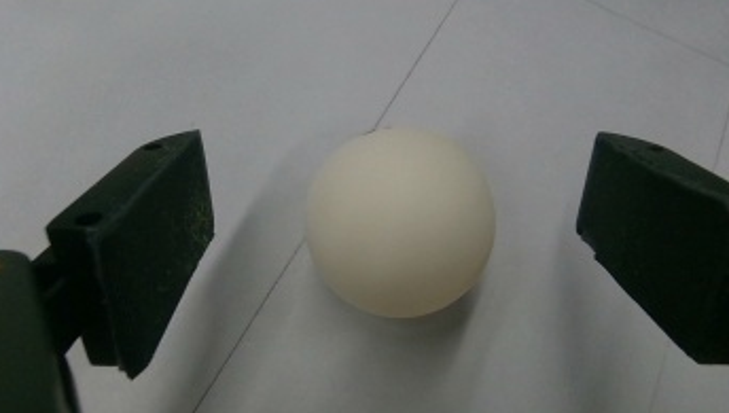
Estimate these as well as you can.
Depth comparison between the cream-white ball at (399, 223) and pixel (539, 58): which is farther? pixel (539, 58)
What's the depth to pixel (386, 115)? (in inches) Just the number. 5.2
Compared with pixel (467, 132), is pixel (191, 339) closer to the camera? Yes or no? yes
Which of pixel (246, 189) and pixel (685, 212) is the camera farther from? pixel (246, 189)
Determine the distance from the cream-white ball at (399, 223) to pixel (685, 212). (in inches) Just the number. 1.8
